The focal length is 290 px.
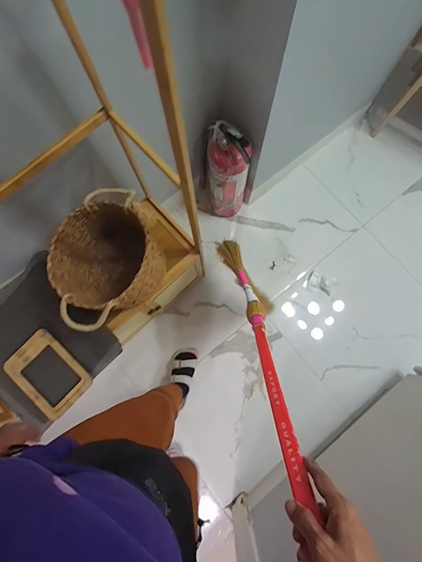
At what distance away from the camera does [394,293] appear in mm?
1204

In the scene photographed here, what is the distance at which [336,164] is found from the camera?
1.362 metres

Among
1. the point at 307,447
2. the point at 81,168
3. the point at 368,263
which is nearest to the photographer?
the point at 81,168

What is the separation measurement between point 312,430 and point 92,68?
50.33 inches

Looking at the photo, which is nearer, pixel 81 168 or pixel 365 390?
pixel 81 168

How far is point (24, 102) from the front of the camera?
55.6 cm

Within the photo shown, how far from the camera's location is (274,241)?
130.6 cm

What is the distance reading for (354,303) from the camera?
1215 mm

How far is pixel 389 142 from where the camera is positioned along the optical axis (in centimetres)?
134.5

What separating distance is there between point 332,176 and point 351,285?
1.686 ft

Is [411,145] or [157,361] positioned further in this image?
[411,145]

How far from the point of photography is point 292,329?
121.9 centimetres

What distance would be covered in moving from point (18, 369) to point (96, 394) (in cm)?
36.2

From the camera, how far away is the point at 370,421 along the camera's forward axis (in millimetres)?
986

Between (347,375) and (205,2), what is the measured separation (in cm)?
126.2

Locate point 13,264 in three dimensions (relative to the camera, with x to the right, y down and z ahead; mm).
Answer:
(-580, -48, 861)

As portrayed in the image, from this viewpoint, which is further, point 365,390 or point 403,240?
point 403,240

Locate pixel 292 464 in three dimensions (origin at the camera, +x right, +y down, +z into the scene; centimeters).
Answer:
(9.8, 22.1, 35.2)

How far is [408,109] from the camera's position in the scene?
4.728 feet

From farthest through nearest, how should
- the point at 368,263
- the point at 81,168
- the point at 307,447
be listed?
1. the point at 368,263
2. the point at 307,447
3. the point at 81,168

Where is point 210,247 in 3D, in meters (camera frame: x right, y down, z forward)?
(-0.003, -0.155, 1.352)

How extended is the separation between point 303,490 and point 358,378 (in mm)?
974

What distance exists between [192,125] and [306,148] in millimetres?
538
